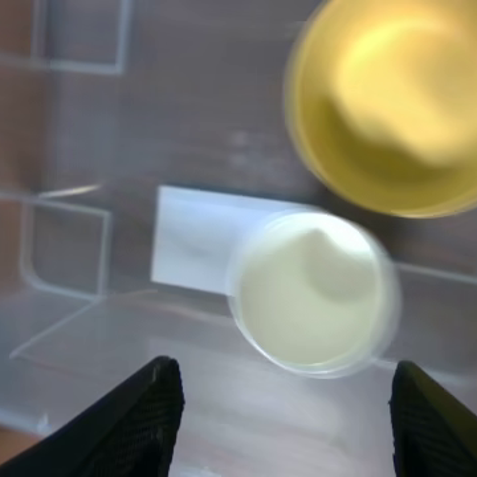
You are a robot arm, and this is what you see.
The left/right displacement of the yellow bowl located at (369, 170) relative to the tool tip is 5.1 cm to the right.
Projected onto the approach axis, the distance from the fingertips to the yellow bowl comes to 17.8 cm.
